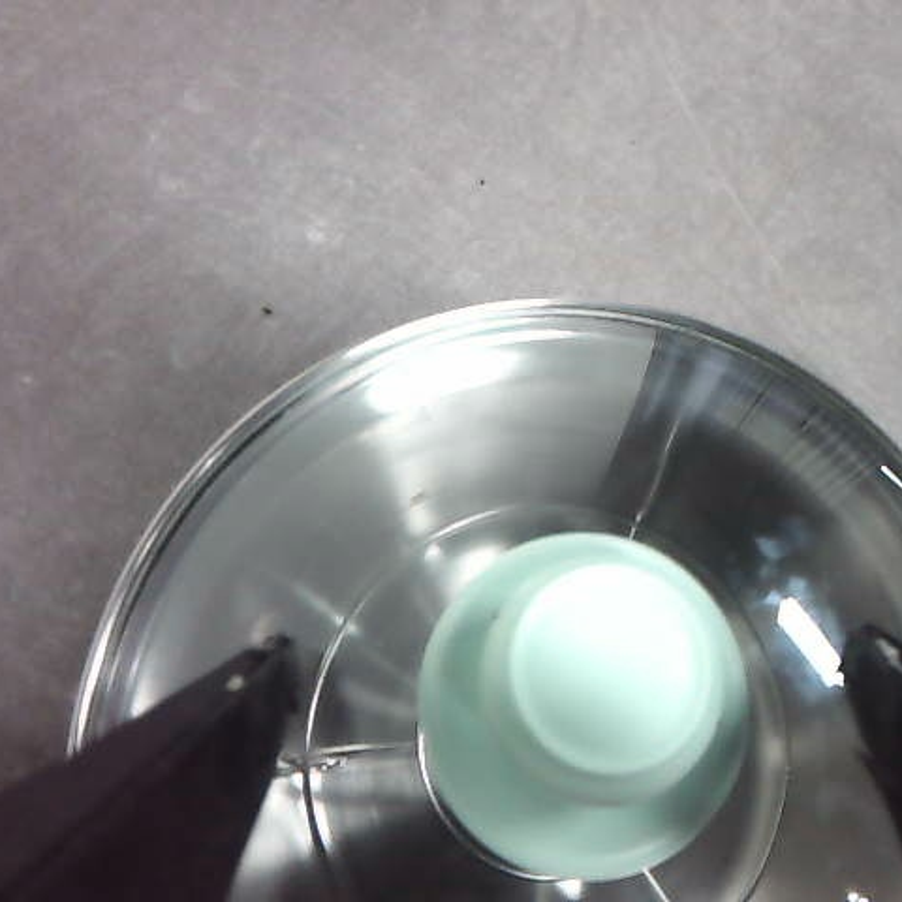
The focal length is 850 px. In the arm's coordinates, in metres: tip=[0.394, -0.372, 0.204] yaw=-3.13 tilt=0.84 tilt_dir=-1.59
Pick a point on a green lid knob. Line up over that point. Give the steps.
Green lid knob: at (581, 694)
Where the gripper would land: (580, 657)
Offset right in the picture ≈ -0.001 m
Offset up in the picture ≈ -0.008 m
Picture right, in the arm's axes = (cos(yaw), sin(yaw)) = (cos(-3.13), sin(-3.13)) = (-1.000, -0.012)
Picture up, in the arm's axes = (-sin(yaw), cos(yaw)) = (0.012, -1.000)
Move = offset right × picture right + offset up × picture up = -0.001 × (-1.000, -0.012) + (-0.008) × (0.012, -1.000) = (0.001, 0.008) m
Target = tip + move = (0.394, -0.372) + (0.001, 0.008) = (0.395, -0.364) m
Distance to move = √(0.001² + 0.008²) = 0.008 m
Lined up already (within 0.02 m)? 0.008 < 0.02, so yes
